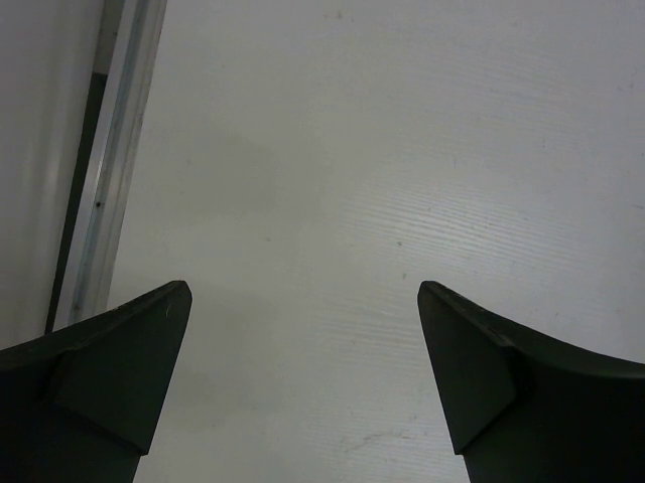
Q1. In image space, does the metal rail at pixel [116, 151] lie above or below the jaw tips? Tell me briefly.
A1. The metal rail at pixel [116, 151] appears above the jaw tips in the image.

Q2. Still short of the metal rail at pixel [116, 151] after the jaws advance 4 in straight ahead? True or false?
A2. True.

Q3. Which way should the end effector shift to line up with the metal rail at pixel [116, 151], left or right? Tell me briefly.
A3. With the gripper as reference, the metal rail at pixel [116, 151] sits to the left.

